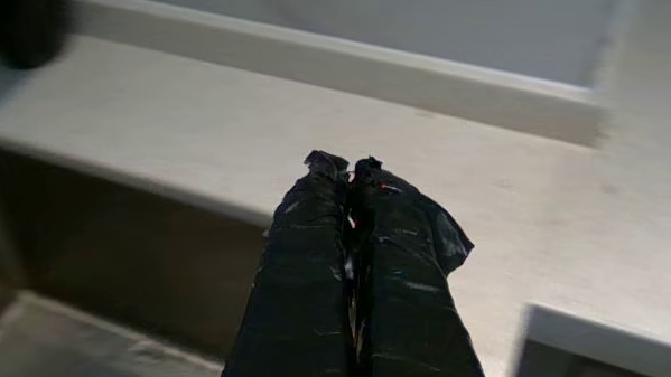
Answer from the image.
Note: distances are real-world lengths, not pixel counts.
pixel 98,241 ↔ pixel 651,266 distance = 45.7 cm
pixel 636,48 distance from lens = 71.7 cm
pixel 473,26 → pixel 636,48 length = 21.1 cm
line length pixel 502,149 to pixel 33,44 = 43.1 cm
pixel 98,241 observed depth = 65.6 cm
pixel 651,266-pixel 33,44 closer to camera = Pixel 651,266
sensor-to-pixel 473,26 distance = 59.5 cm
